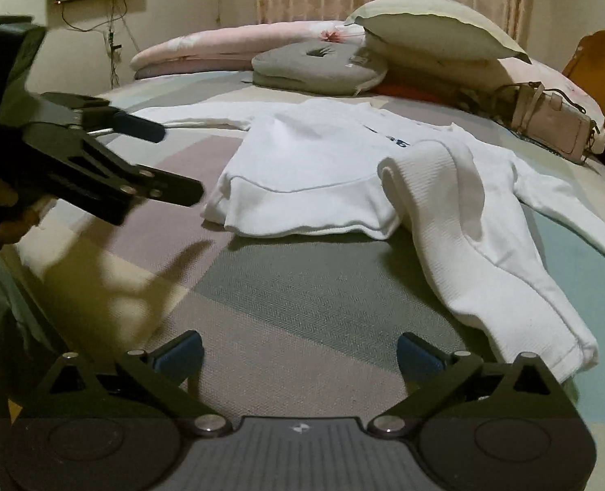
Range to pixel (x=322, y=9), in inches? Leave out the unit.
77.9
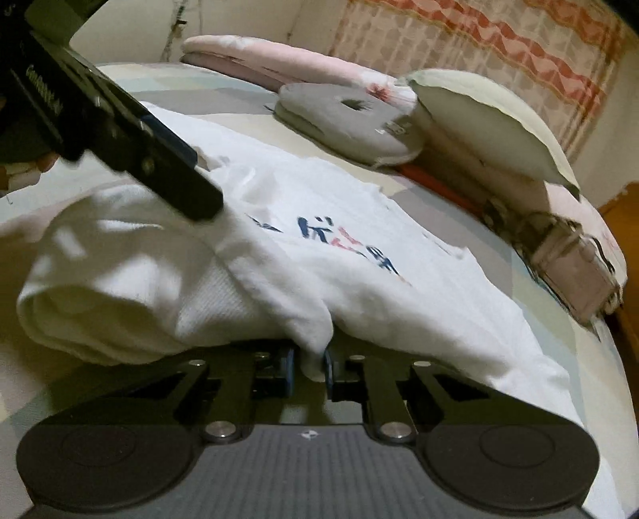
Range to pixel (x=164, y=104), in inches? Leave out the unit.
18.8
